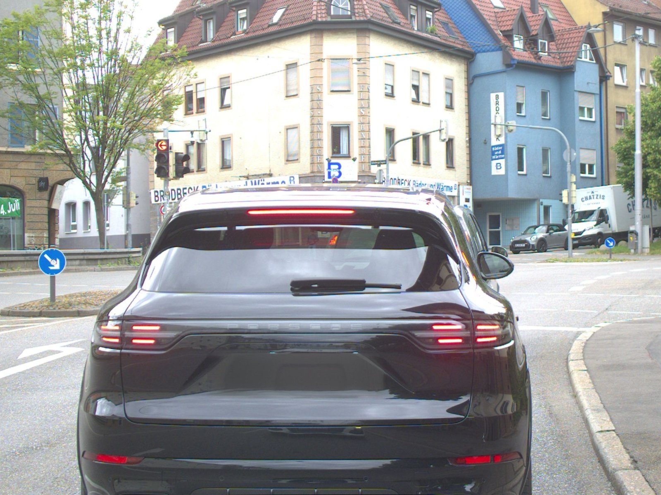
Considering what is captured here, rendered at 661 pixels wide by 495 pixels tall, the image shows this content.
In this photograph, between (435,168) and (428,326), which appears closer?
(428,326)

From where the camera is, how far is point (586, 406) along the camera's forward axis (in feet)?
36.5

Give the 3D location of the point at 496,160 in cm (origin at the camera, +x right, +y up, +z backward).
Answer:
(921, 482, -7833)

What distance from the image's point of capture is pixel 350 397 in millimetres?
5500

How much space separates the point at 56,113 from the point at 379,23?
18243 mm

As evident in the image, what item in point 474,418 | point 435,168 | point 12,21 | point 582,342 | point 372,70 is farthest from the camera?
point 435,168

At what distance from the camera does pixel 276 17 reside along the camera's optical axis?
239 feet

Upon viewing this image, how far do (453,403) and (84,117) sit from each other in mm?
54105

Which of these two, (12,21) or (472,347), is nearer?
(472,347)

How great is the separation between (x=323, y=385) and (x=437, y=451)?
513 mm

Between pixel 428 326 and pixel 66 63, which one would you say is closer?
pixel 428 326

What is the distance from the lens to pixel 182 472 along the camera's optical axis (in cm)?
555

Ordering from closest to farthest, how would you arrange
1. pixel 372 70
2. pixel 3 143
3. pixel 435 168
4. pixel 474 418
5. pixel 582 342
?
1. pixel 474 418
2. pixel 582 342
3. pixel 3 143
4. pixel 372 70
5. pixel 435 168

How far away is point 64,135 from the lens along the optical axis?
5322cm

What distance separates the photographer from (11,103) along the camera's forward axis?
2220 inches

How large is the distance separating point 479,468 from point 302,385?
0.77m

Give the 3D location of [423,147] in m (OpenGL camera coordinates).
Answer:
(4.77, 5.14, -72.80)

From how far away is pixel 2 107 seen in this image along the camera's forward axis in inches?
2070

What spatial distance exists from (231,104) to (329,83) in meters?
8.40

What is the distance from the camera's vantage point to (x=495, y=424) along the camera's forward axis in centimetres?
554

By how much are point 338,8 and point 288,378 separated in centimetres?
6491

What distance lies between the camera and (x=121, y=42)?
168 ft

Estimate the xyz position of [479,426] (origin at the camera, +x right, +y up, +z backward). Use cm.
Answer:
(59, -70, -557)
